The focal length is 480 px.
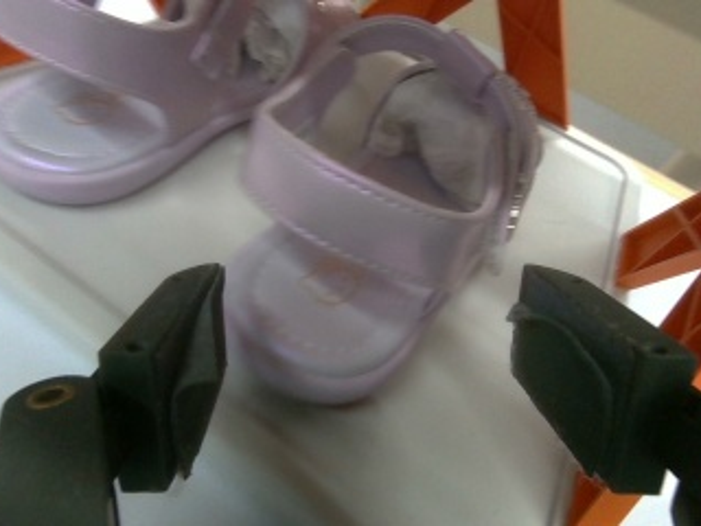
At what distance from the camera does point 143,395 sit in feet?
0.205

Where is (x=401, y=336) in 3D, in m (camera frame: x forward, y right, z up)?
(0.133, 0.014, -0.020)

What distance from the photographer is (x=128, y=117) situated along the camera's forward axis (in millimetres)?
151

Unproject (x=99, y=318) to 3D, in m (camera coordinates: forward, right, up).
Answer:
(0.119, -0.065, -0.014)

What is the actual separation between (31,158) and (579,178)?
0.241 meters

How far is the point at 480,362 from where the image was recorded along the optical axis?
0.484ft

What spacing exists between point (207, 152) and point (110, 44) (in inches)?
2.48

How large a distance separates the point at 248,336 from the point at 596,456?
0.079m

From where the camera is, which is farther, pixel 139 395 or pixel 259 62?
pixel 259 62

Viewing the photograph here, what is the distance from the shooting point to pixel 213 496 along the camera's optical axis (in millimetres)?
107

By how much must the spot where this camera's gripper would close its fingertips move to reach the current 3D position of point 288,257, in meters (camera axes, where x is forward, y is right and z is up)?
(0.026, -0.021, 0.008)

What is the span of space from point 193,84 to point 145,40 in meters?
0.022

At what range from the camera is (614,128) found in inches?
55.23

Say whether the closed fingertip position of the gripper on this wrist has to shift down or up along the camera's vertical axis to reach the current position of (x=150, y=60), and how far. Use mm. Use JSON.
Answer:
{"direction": "up", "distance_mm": 60}

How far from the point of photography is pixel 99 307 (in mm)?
121

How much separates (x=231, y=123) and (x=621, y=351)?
15.7cm

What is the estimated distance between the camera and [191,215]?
6.03 inches

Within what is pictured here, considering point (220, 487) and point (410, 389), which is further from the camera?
point (410, 389)

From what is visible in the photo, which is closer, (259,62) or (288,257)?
(288,257)

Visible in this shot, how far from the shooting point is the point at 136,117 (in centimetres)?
15.2

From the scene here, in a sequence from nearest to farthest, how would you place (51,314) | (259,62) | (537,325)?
(537,325) < (51,314) < (259,62)

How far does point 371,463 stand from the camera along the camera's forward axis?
11.6 centimetres

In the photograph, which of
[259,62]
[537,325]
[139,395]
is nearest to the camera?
[139,395]

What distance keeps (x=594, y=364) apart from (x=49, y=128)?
0.155m

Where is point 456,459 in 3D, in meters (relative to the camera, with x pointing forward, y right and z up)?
(0.123, 0.027, -0.050)

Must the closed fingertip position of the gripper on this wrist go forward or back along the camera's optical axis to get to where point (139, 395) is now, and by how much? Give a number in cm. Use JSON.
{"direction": "back", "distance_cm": 5.0}

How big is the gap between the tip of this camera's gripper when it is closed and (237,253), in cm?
4.6
